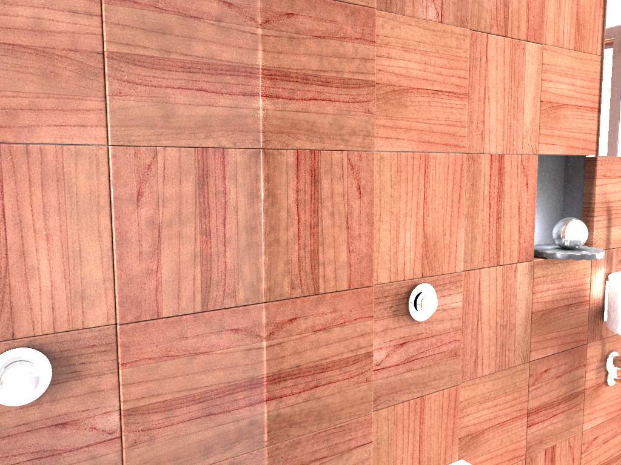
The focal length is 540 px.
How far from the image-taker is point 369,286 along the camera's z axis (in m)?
0.82

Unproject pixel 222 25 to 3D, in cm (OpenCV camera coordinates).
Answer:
(-17, -39, 102)

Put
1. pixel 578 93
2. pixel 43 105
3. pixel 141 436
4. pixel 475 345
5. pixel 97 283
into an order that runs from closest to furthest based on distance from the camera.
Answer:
pixel 578 93 < pixel 475 345 < pixel 43 105 < pixel 97 283 < pixel 141 436

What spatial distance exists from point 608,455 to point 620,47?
15.3 inches

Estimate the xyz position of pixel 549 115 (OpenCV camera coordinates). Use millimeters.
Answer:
(246, -121, 554)

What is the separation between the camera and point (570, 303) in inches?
21.6

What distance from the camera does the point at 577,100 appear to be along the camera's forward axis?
528mm

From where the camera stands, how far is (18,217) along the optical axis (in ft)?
2.84

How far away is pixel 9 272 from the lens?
0.87 metres

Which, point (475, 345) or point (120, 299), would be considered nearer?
point (475, 345)

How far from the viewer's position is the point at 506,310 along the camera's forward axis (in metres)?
0.61

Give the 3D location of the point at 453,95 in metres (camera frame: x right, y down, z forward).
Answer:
(0.18, -0.17, 0.66)

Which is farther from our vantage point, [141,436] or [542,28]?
[141,436]

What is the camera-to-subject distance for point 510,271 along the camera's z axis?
606 mm

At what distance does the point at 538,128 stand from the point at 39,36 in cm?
76

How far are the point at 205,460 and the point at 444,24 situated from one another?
0.91 meters

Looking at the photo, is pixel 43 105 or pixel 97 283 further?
pixel 97 283

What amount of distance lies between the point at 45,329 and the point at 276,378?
44 cm

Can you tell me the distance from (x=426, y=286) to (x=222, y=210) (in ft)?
1.57

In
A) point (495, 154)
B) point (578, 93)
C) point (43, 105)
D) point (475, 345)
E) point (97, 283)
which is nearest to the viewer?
point (578, 93)

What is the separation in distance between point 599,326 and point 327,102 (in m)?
0.54

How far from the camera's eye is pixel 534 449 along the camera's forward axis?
595 mm

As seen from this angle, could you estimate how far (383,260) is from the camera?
0.79 m
